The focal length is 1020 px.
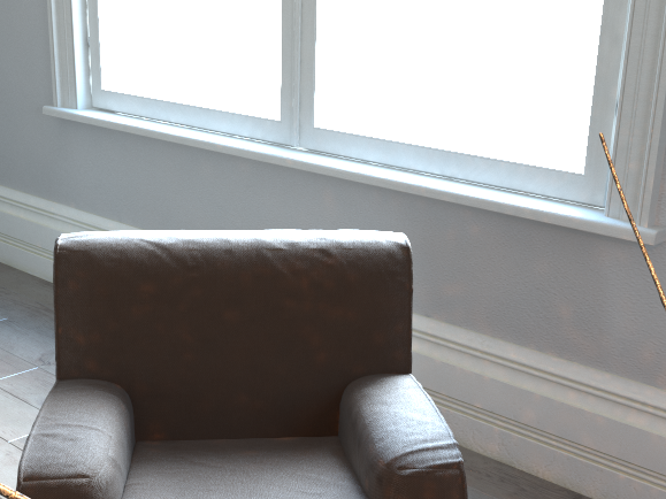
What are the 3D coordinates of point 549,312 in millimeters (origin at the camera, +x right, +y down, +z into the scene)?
(594, 173, 2812)

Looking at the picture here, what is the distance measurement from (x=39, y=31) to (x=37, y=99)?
284mm

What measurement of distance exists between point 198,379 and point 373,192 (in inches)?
44.5

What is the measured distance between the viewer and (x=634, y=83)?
8.25ft

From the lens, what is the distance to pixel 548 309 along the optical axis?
111 inches

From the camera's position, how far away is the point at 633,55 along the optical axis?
2507 millimetres

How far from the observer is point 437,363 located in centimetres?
306

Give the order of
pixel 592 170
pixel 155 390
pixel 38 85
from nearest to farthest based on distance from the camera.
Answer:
1. pixel 155 390
2. pixel 592 170
3. pixel 38 85

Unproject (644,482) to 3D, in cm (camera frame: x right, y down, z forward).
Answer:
(82, 61, 266)

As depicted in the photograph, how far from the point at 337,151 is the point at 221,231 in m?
1.04

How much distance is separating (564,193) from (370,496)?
1211 millimetres

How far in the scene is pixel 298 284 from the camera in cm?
223

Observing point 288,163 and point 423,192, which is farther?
point 288,163

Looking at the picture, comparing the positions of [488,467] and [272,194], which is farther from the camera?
[272,194]

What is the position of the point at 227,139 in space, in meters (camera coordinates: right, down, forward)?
(-0.37, -0.38, 3.55)

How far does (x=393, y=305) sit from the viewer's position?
227 centimetres

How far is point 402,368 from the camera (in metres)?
2.30

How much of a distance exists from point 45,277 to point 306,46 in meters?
1.85

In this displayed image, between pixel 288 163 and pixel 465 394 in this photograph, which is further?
pixel 288 163

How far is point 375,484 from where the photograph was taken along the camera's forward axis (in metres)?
1.84

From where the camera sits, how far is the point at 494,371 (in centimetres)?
294

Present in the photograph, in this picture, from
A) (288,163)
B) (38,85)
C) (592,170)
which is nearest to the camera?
(592,170)

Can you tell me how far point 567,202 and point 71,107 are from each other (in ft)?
7.27
